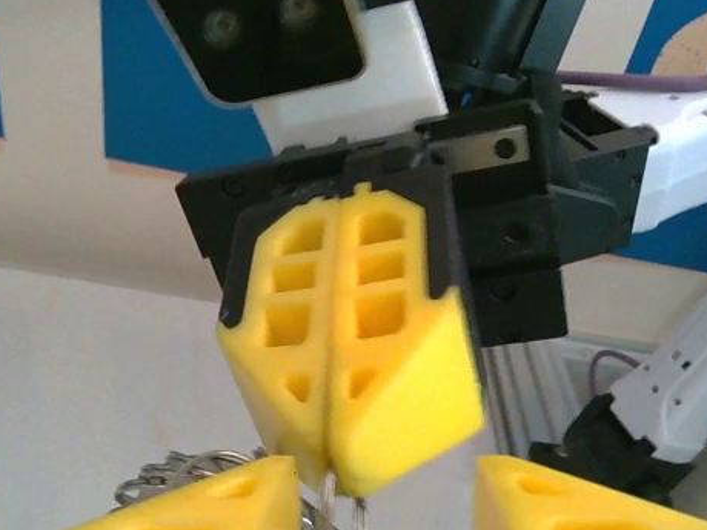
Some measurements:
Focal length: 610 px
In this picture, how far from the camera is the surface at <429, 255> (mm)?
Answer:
121
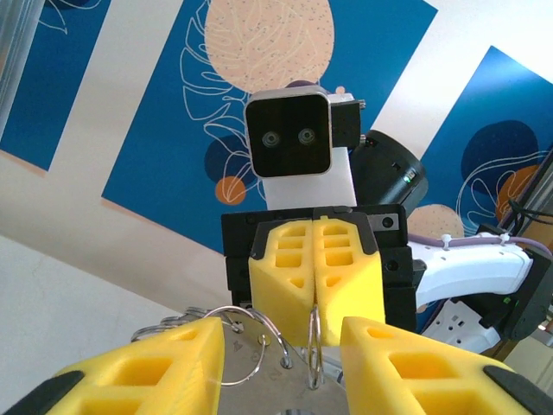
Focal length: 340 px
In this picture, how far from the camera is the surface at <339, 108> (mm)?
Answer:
170
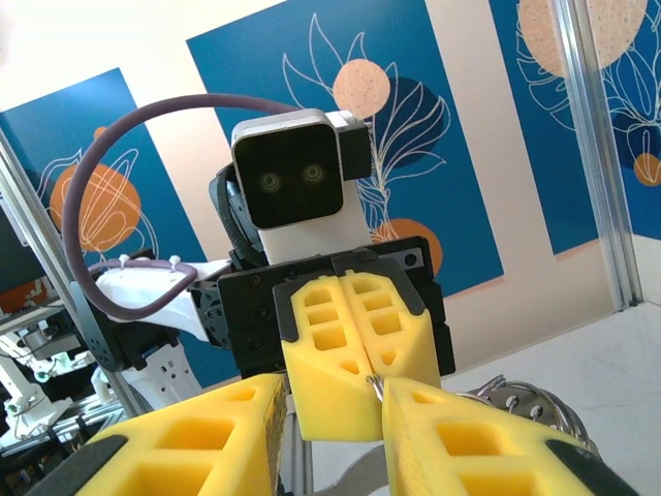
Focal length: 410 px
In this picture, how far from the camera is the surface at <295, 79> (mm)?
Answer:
714
